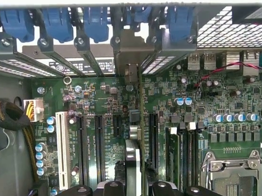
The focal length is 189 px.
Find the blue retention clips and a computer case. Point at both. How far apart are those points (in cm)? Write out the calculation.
Blue retention clips: at (58, 22), depth ≈ 9.0 cm
Computer case: at (1, 139), depth ≈ 16.7 cm
Gap in the image plane ≈ 10.4 cm
Depth gap = 16.7 - 9.0 = 7.7 cm
Total distance = √(gap in the image plane² + depth gap²) = √(10.4² + 7.7²) = 12.9 cm
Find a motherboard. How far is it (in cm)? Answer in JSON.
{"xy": [239, 105], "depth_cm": 22.0}
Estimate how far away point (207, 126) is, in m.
0.220
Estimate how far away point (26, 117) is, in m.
0.175
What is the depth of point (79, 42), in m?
0.104
